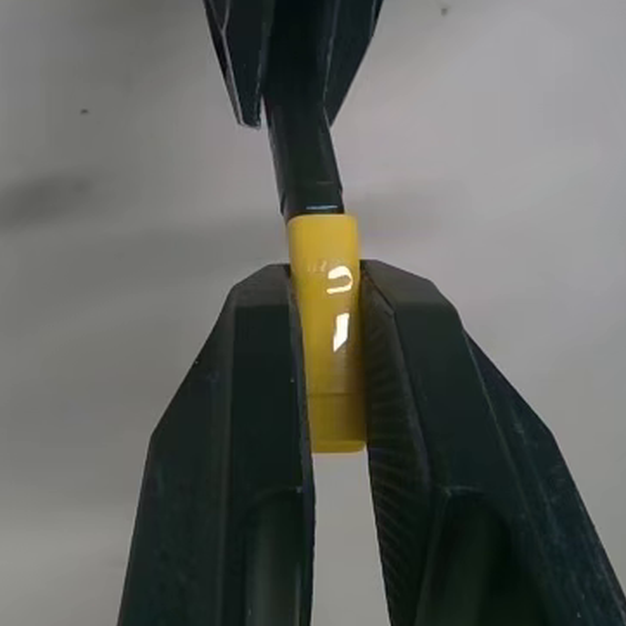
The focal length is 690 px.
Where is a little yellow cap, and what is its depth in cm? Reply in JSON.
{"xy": [327, 317], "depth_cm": 9.0}
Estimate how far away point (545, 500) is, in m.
0.060
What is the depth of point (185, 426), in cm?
6.8
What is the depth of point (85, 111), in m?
0.212
